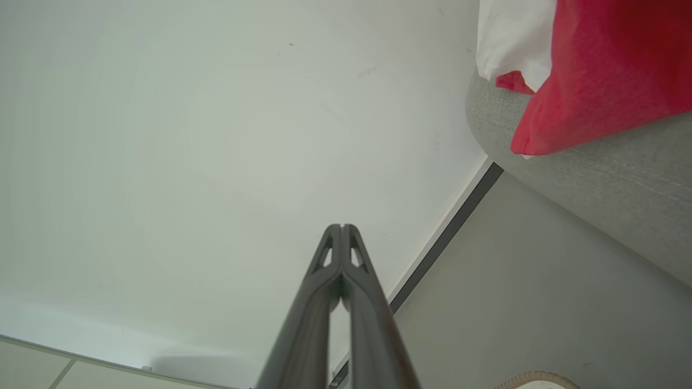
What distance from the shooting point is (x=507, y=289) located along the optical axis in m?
0.573

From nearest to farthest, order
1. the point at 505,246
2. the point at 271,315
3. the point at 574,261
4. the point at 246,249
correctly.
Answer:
the point at 574,261
the point at 505,246
the point at 246,249
the point at 271,315

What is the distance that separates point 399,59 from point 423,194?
331 mm

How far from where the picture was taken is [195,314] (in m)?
0.874

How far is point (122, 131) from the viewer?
0.572 m

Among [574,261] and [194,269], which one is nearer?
[574,261]

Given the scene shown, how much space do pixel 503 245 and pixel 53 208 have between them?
3.724ft

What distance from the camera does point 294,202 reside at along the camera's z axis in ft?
2.273

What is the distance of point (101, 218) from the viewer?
2.203 feet

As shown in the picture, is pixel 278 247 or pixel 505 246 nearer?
pixel 505 246

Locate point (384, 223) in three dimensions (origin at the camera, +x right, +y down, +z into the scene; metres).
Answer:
(0.107, 0.021, 0.746)

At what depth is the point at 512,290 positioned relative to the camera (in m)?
0.563

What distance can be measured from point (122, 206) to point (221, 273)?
0.311m

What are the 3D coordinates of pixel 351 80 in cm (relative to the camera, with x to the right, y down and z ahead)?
(1.1, -28.9, 55.9)

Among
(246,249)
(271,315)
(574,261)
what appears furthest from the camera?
(271,315)

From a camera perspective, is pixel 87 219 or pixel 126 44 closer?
pixel 126 44

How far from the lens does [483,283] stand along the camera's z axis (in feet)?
2.095

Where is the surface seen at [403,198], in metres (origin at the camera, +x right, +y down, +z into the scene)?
(0.153, -0.047, 0.711)

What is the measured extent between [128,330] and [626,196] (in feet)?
4.148

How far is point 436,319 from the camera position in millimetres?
743

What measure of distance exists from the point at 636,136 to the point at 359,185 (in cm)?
54.7

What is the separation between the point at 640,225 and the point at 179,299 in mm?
1026

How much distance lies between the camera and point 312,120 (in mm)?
596
